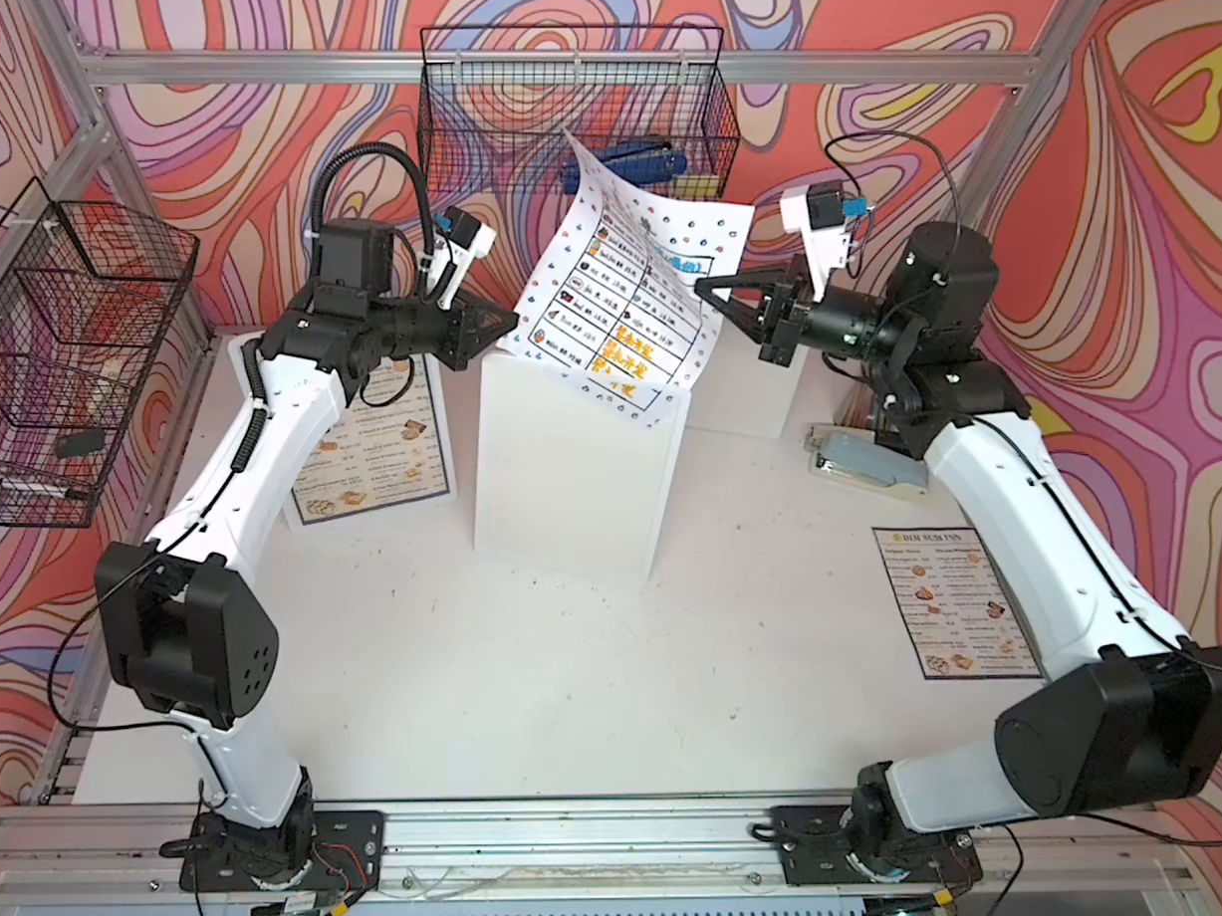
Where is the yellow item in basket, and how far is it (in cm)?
(692, 183), 85.6 cm
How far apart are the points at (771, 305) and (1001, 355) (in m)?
0.588
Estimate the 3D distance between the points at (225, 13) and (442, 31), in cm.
26.0
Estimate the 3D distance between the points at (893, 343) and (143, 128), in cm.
95.4
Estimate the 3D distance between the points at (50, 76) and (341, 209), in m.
0.382
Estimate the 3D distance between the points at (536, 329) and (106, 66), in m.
0.632
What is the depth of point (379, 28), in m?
0.901
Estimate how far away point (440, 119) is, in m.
0.991
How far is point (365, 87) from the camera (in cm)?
96.0
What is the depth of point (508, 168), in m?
1.044
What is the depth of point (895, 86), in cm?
95.2
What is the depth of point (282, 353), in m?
0.576
